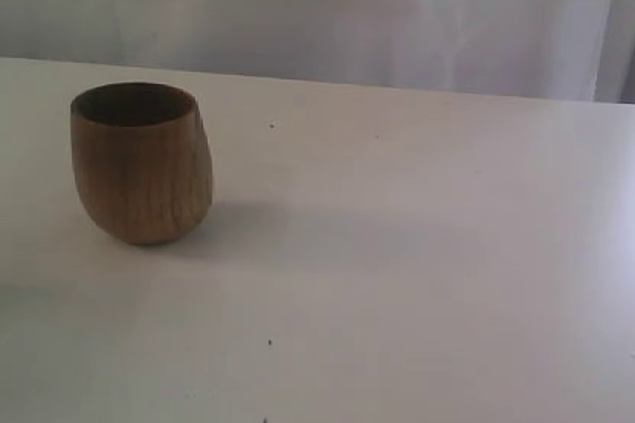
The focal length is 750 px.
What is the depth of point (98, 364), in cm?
37.2
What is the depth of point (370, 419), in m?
0.357
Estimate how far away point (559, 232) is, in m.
0.520
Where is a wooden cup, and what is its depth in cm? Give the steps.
Location: (141, 151)
Edge pixels: (137, 83), (146, 245)
Apparent size = √((146 - 137)² + (245 - 83)²) = 162 px
Physical size ≈ 9.7 cm
Depth = focal length × physical size / apparent size = 750 × 9.7 / 162 = 44.9 cm
